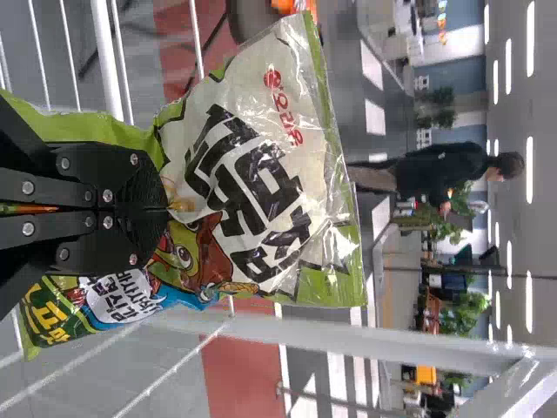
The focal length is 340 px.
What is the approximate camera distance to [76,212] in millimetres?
119

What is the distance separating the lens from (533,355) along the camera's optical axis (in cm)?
20.3

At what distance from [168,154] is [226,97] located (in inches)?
1.95

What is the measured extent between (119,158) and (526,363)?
0.803 feet

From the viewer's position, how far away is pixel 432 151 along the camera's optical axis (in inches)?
116.26

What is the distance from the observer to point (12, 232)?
9.6 cm

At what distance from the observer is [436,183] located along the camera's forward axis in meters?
2.830

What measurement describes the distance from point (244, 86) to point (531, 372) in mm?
233

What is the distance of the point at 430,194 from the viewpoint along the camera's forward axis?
292.8 cm

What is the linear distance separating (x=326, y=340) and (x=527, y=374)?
0.118m

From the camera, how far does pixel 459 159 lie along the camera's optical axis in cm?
271.8

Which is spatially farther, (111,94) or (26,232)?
(111,94)

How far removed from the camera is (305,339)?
0.800ft

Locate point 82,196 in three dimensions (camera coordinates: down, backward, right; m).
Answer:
(-0.004, -0.120, -0.071)

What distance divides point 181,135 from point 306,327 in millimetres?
157

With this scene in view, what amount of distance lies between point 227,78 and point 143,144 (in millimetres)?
66

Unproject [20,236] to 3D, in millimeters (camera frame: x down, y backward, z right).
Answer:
(9, -98, -76)

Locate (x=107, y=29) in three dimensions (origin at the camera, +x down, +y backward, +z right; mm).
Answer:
(-153, -291, -150)

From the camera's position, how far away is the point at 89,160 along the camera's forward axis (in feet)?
0.401
